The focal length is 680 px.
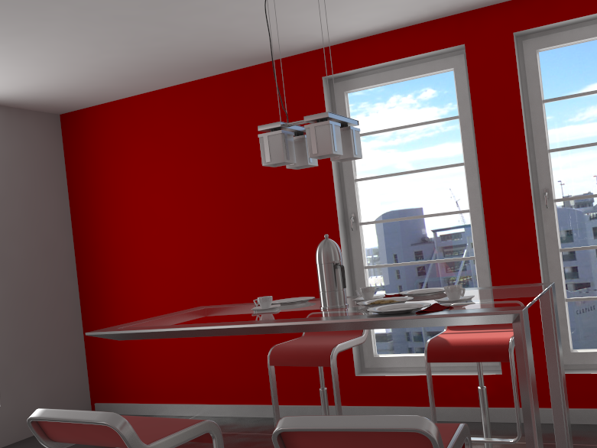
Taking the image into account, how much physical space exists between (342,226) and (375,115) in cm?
81

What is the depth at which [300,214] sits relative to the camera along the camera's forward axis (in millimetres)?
4866

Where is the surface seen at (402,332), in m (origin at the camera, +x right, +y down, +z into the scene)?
(0.72, 0.75, 4.67)

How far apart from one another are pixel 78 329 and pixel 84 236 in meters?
0.79

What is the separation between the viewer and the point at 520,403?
166 inches

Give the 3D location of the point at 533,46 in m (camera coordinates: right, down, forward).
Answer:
(1.46, -1.10, 4.23)

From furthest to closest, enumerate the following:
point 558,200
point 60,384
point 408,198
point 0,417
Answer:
point 60,384, point 0,417, point 408,198, point 558,200

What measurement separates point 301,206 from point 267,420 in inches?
62.2

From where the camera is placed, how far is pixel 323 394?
11.6 feet

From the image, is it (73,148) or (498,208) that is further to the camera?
(73,148)

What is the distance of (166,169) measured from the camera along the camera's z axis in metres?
5.40

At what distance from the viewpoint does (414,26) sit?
445 cm

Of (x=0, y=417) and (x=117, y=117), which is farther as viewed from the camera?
(x=117, y=117)

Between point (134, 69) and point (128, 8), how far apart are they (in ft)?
3.91

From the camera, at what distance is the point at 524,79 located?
4.28 meters

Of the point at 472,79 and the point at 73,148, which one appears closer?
the point at 472,79

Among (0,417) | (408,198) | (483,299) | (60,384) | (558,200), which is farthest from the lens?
(60,384)

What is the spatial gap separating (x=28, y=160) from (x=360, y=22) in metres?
2.97

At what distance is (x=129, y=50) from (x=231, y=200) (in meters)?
1.34

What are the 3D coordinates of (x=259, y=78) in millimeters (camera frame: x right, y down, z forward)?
(-286, -1067, 4992)

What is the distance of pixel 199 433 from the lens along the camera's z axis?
209 cm

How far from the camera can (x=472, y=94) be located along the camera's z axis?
14.1ft

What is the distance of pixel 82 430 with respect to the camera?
6.45 feet
